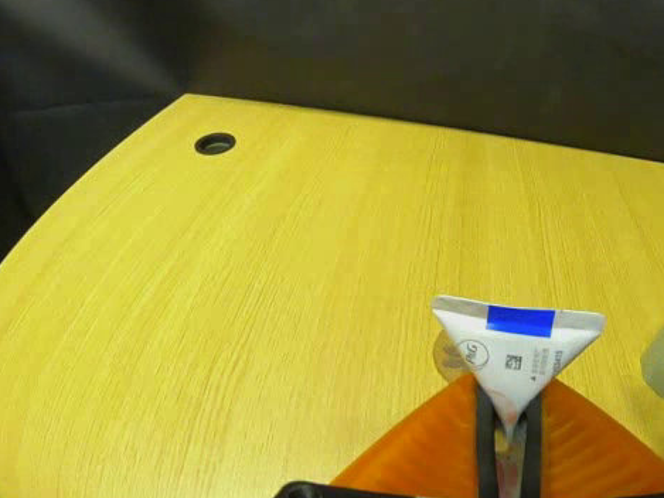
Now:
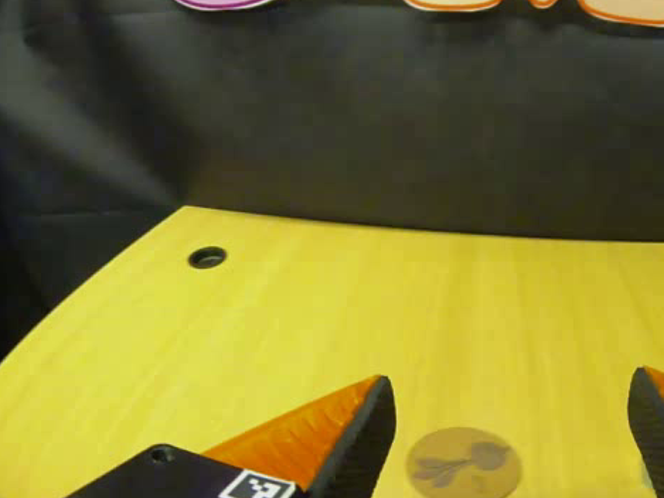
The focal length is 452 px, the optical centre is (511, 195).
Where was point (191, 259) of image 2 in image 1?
[198, 145]
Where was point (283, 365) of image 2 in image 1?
[304, 250]
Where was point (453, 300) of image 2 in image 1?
[465, 195]
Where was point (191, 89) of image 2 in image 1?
out of view
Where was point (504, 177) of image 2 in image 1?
[518, 85]
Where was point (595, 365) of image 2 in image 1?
[598, 264]
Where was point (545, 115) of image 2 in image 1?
[567, 31]
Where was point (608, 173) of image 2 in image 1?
[614, 92]
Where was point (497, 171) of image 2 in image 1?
[513, 79]
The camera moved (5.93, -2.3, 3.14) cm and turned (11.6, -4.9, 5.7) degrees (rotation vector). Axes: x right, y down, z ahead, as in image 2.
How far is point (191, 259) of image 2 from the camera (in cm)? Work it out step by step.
Match in image 1: (198, 145)
Lens distortion: too large to triangulate
Estimated depth ≈ 46.7 cm
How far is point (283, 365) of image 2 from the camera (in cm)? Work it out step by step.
Match in image 1: (304, 250)
Lens distortion: too large to triangulate
Estimated depth ≈ 35.0 cm
